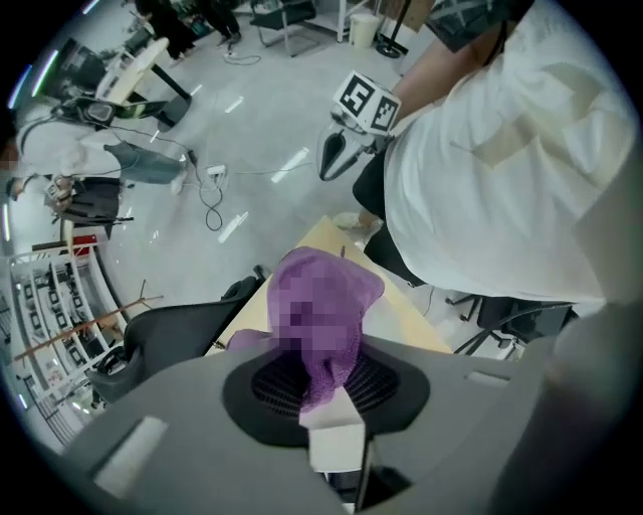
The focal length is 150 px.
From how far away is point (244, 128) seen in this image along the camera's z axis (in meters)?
1.012

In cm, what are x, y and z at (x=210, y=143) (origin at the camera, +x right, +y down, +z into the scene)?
(-102.4, -105.7, 101.8)

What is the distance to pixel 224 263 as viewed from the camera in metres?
1.193

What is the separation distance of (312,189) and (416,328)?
1094 mm

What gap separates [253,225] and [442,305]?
6.063 feet

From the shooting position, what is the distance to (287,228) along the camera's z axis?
1.155 m

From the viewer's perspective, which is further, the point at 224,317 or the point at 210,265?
the point at 210,265

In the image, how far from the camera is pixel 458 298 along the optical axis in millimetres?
1151

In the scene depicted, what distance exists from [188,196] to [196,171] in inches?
9.72

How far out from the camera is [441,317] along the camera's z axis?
119.4 cm

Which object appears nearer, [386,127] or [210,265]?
[386,127]

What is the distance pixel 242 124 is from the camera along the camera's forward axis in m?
1.004

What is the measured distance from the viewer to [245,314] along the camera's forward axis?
446mm

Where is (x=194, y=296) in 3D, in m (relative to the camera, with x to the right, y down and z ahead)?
(-1.276, 0.401, 1.241)

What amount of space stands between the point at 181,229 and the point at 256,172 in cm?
92.7

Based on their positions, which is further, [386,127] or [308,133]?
[308,133]

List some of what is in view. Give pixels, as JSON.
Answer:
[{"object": "purple cloth", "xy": [337, 281]}]

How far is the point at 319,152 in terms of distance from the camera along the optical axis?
0.277 metres
